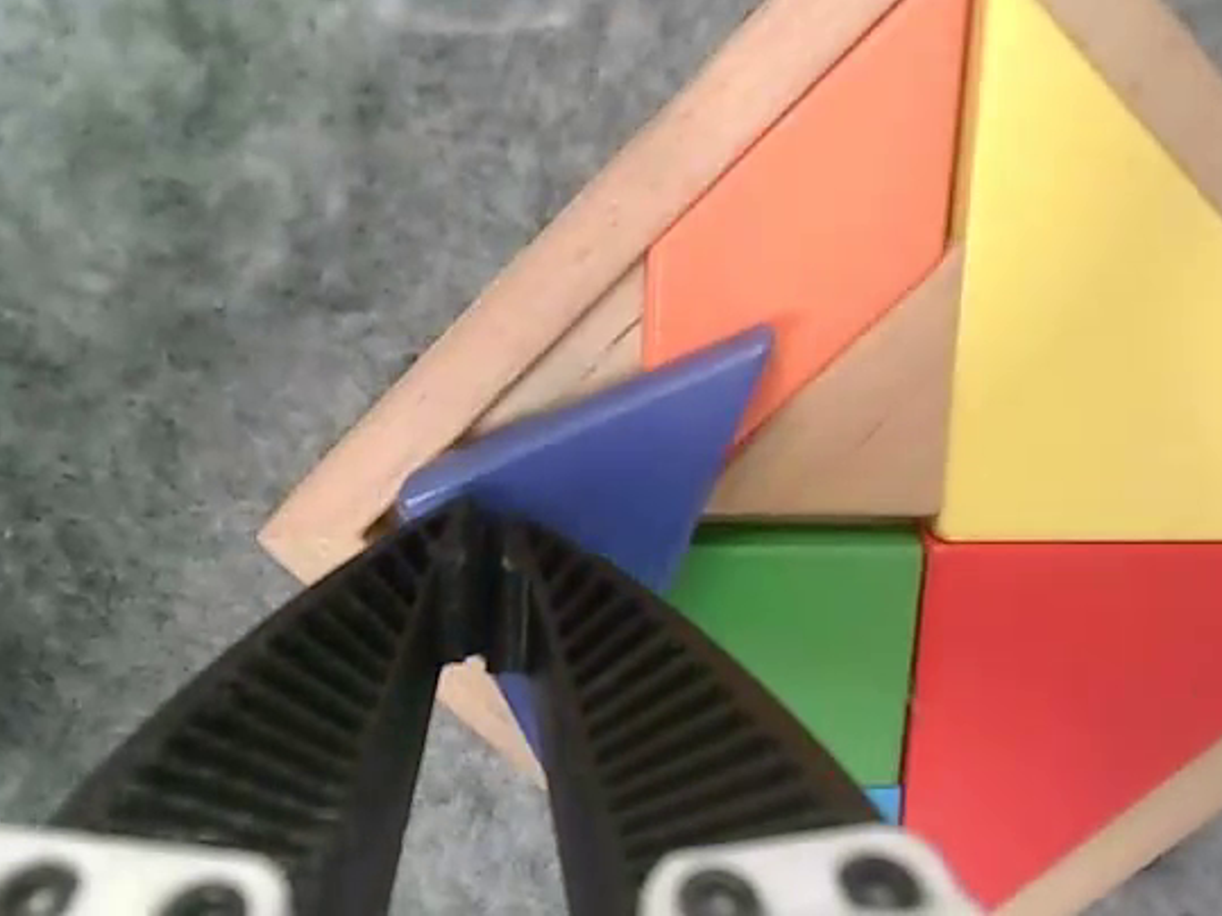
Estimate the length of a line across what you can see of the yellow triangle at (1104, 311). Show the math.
Physical span: about 5.7 cm
Edges: (1104, 80), (1104, 540)
Span in the image = 540 - 80 = 460 px
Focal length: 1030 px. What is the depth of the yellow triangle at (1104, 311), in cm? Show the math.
Depth = focal length * physical span / span in the image = 1030 * 5.7 / 460 = 12.8 cm
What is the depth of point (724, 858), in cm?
7.4
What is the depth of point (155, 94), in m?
0.128
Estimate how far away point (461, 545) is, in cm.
11.5
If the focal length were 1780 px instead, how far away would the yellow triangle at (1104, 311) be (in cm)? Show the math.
Depth = focal length * physical span / span in the image = 1780 * 5.7 / 460 = 22.1 cm
